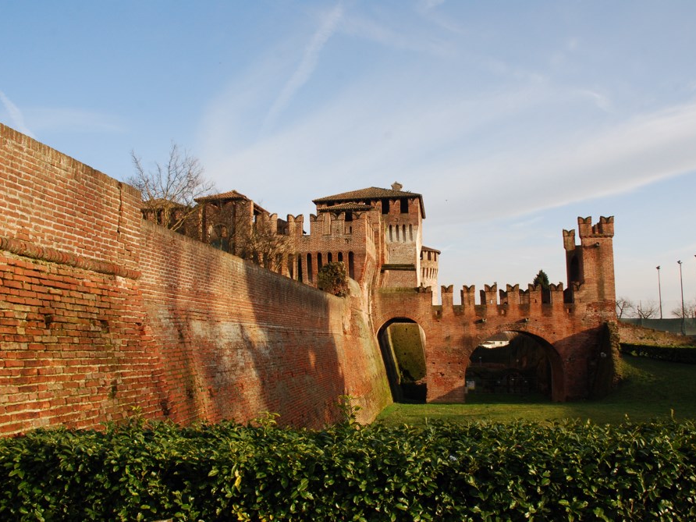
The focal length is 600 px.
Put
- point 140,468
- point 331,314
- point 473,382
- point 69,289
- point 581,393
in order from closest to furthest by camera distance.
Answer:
point 140,468
point 69,289
point 331,314
point 581,393
point 473,382

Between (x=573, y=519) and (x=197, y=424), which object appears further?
(x=197, y=424)

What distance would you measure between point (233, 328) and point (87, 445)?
6010mm

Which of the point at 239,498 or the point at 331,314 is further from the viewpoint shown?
the point at 331,314

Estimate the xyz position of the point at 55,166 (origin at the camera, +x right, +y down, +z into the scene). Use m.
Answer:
(-2.69, -0.87, 5.52)

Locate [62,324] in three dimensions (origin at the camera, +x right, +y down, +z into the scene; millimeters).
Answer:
(-2523, 565, 5309)

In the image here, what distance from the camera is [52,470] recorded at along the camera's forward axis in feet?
14.1

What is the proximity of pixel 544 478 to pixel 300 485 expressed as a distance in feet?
5.87

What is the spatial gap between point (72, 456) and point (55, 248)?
1.94m

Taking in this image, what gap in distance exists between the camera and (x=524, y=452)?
4536 millimetres

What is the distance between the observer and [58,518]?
4363 millimetres

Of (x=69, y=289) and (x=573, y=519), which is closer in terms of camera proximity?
(x=573, y=519)

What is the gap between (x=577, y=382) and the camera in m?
28.6

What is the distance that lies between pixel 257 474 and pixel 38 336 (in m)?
2.21

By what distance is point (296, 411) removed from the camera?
41.7 feet

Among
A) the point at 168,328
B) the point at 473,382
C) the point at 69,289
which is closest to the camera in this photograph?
the point at 69,289

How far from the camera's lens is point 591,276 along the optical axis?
96.1 feet

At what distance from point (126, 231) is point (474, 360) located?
43.2m

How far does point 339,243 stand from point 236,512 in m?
25.8

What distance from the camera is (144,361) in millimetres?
6628

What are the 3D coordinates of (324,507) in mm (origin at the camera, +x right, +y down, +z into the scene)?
(-174, 1813, 4383)

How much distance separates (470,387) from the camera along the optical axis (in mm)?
36825

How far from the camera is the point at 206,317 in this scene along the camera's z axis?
9.34 meters
